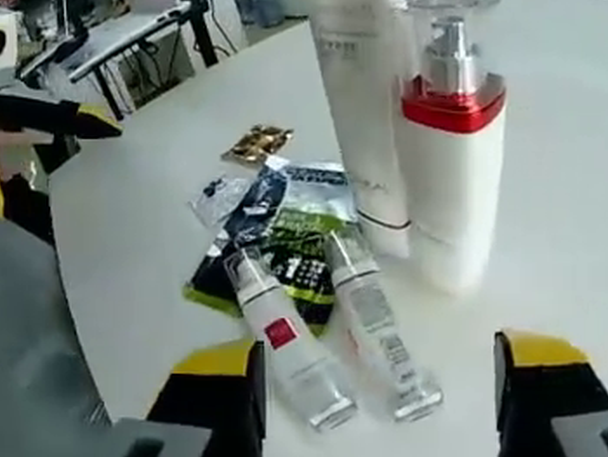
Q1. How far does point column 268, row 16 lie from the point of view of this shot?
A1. 333.4 cm

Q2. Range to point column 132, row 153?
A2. 46.9 cm

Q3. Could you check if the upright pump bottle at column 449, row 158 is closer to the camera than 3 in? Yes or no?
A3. No

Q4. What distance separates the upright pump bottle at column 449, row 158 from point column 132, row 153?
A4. 45.5 cm

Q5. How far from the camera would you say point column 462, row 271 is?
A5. 18.7 cm

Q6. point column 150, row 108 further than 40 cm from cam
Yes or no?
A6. Yes

